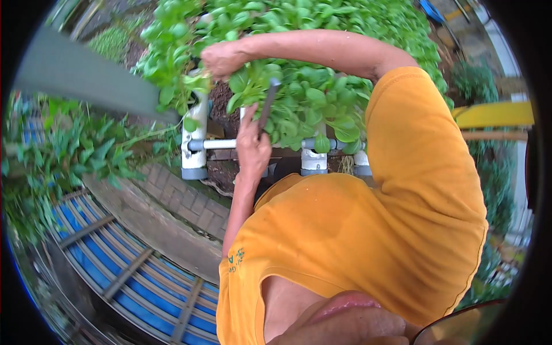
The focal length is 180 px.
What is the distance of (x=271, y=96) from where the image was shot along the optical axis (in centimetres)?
27.9

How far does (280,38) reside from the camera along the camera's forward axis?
19.2 centimetres

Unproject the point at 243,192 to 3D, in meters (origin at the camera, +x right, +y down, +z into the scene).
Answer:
(-0.053, 0.047, 0.359)

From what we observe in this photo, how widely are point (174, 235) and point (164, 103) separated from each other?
4.943ft

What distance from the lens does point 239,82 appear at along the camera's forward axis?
12.28 inches

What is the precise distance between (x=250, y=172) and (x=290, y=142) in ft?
0.446

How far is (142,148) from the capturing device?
41.1 centimetres

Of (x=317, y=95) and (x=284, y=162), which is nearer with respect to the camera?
(x=317, y=95)

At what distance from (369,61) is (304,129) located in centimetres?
24.6

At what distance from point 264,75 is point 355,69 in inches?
8.32

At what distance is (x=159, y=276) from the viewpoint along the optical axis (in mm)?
1158

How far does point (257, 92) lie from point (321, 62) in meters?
0.223

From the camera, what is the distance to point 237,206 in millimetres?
363

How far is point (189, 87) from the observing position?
318 mm

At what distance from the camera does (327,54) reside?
0.182 meters

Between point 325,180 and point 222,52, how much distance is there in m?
0.262

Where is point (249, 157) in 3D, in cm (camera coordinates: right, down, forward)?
(-3.8, -2.2, 34.2)

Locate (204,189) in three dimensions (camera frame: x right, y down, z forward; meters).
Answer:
(-0.581, 0.183, 1.489)

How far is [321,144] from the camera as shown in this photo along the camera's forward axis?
42.1 cm
